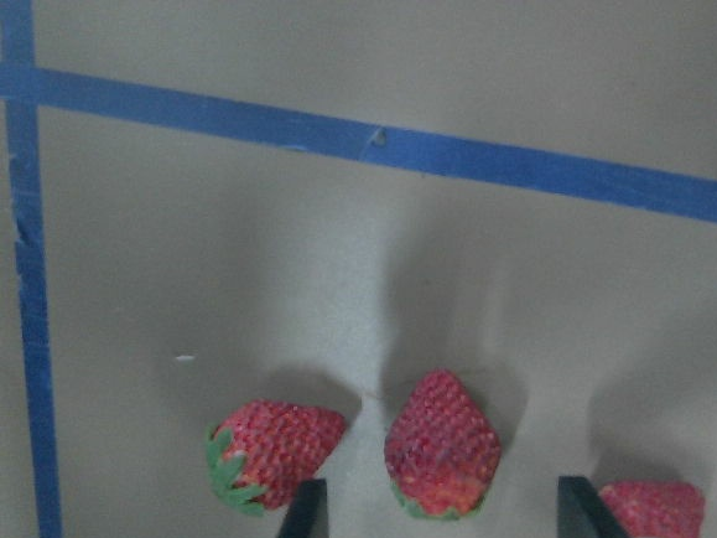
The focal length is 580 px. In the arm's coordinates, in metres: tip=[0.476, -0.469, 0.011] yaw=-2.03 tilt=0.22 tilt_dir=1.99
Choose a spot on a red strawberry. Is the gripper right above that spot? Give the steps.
Red strawberry: pixel (441, 443)
Where the gripper would land: (441, 506)
Offset right in the picture ≈ 0.001 m
Offset up in the picture ≈ 0.024 m
Picture right, in the arm's axes = (cos(yaw), sin(yaw)) = (cos(-2.03), sin(-2.03)) = (-0.443, -0.896)
Picture up, in the arm's axes = (-sin(yaw), cos(yaw)) = (0.896, -0.443)
Move = offset right * picture right + offset up * picture up = 0.001 * (-0.443, -0.896) + 0.024 * (0.896, -0.443) = (0.021, -0.012) m
Goal = tip + move = (0.476, -0.469) + (0.021, -0.012) = (0.497, -0.481) m
Distance to move = sqrt(0.021^2 + (-0.012)^2) = 0.024 m
Lined up (within 0.02 m)? 0.024 >= 0.02, so no
